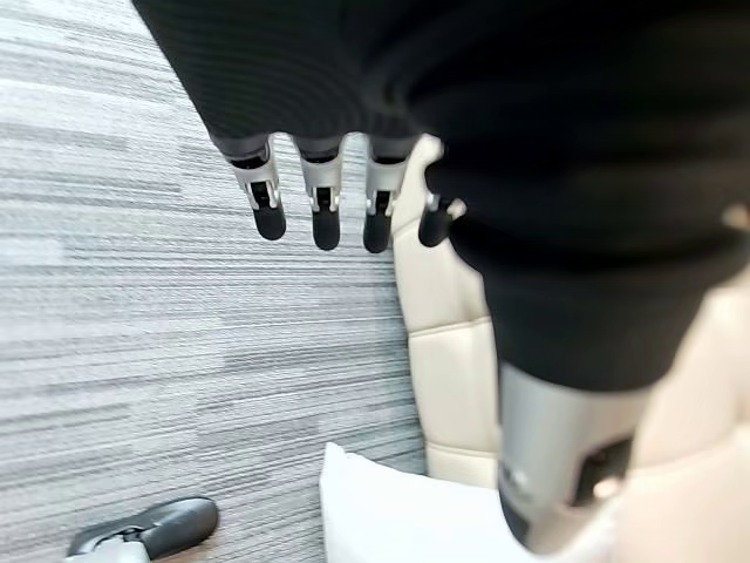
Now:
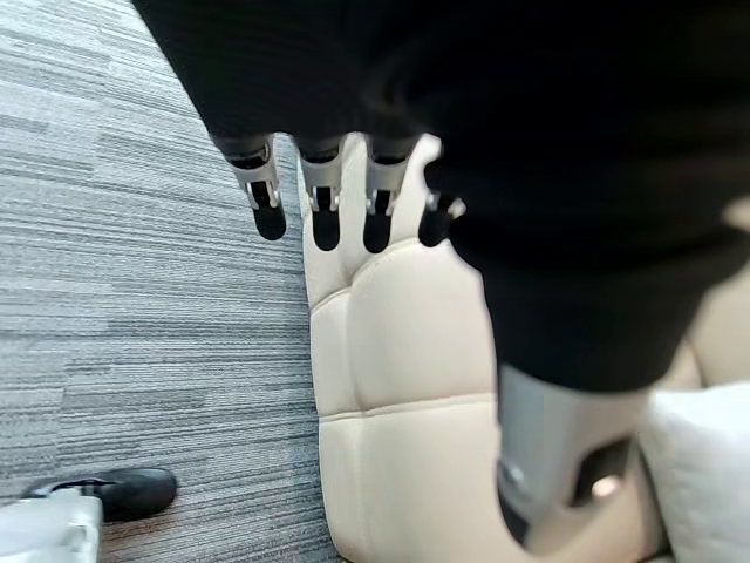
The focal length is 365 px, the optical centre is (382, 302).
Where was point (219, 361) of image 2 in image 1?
[326, 386]
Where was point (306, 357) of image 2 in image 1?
[402, 373]
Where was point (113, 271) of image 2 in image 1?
[220, 304]
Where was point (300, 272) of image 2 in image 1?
[388, 284]
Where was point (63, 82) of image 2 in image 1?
[130, 83]
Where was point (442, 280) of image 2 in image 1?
hidden
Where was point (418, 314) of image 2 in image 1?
hidden
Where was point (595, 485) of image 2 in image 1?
on the gripper
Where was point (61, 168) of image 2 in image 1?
[150, 192]
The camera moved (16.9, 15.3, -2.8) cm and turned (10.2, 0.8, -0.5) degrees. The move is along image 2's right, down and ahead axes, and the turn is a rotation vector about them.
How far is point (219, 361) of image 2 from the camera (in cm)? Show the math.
In image 1: (326, 386)
Lens distortion: small
With the camera's turn undone = (326, 386) rotated by (-10.2, -0.8, 0.5) degrees = (316, 458)
Shift in x = 316 - 219 = 97 px
Pixels from centre = 316 - 382 = -66 px
Depth = (focal length * move right - pixels from centre * move ahead) / shift = (365 * 16.9 - (-66) * (-2.8)) / 97 = (6168.5 - 184.8) / 97 = 5983.7 / 97 = 61.7 cm
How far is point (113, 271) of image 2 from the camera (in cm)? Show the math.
In image 1: (220, 304)
Lens distortion: small
With the camera's turn undone = (220, 304) rotated by (-10.2, -0.8, 0.5) degrees = (211, 368)
Shift in x = 211 - 113 = 98 px
Pixels from centre = 211 - 382 = -171 px
Depth = (focal length * move right - pixels from centre * move ahead) / shift = (365 * 16.9 - (-171) * (-2.8)) / 98 = (6168.5 - 478.8) / 98 = 5689.7 / 98 = 58.1 cm
